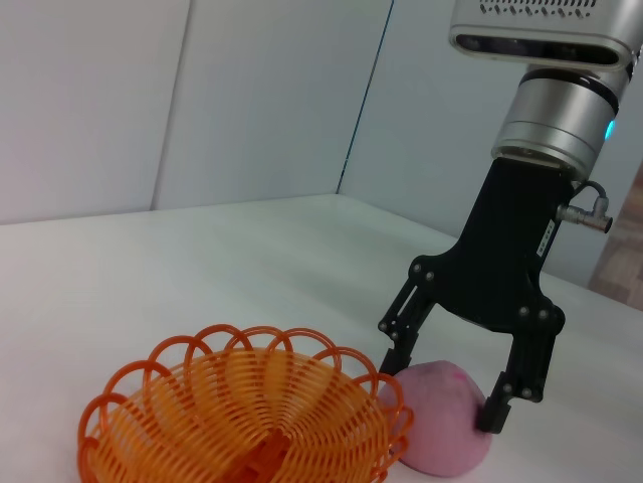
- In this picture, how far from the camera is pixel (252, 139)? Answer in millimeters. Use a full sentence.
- Relative to the camera, pixel (252, 139) sits at a depth of 681 mm.
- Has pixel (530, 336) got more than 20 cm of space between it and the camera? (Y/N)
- Y
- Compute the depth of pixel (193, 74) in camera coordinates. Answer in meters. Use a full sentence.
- Seen from the camera, pixel (193, 74) lies at a depth of 0.574 m.
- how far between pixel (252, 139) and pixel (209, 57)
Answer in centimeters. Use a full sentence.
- The direct distance between pixel (252, 139) and pixel (209, 57) works out to 11.9 cm.
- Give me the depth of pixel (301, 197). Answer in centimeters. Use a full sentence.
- In camera coordinates, pixel (301, 197) has a depth of 81.5 cm.
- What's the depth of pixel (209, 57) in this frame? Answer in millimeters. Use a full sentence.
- Looking through the camera, pixel (209, 57) is about 582 mm away.
